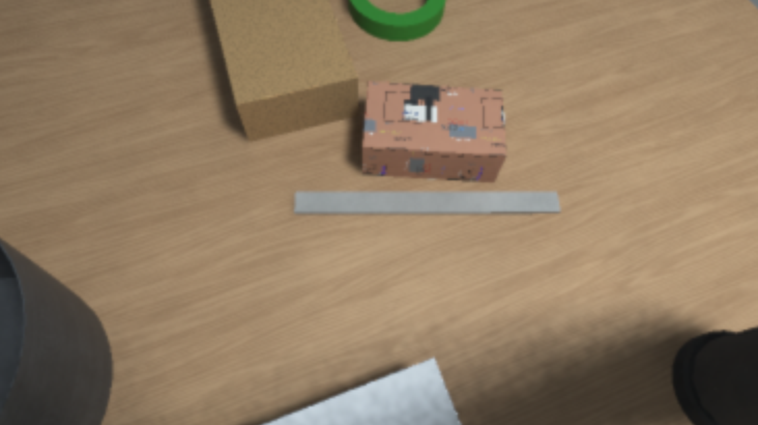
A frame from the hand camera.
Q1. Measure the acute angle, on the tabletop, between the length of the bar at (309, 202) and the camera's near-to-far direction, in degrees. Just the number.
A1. 86

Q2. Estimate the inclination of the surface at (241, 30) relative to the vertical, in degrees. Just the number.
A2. 90

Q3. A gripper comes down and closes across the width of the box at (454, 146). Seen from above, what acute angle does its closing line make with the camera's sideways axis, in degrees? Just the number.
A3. 90

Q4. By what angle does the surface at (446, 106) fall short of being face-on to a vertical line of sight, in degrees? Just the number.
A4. 0

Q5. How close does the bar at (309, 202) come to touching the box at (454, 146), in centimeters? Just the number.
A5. 1.2

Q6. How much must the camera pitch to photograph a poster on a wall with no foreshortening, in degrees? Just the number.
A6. 65

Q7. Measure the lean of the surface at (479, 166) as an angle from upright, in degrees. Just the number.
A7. 0

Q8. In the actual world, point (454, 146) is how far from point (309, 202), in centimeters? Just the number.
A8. 14.4

